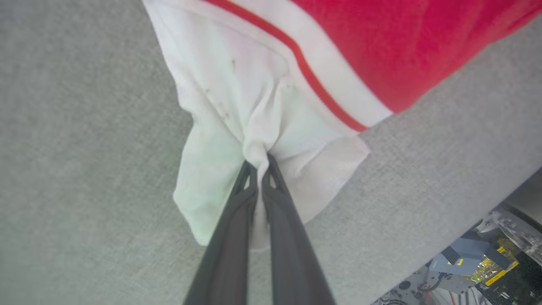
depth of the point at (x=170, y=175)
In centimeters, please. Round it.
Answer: I'd estimate 11 centimeters.
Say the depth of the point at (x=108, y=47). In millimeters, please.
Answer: Approximately 90 millimeters.
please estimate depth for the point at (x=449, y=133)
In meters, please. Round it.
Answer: Approximately 0.11 meters.
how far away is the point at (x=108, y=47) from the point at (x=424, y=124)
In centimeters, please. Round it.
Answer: approx 16 centimeters
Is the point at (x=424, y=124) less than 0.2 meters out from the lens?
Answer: yes
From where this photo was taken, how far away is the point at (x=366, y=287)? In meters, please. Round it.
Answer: 0.15 meters, roughly.
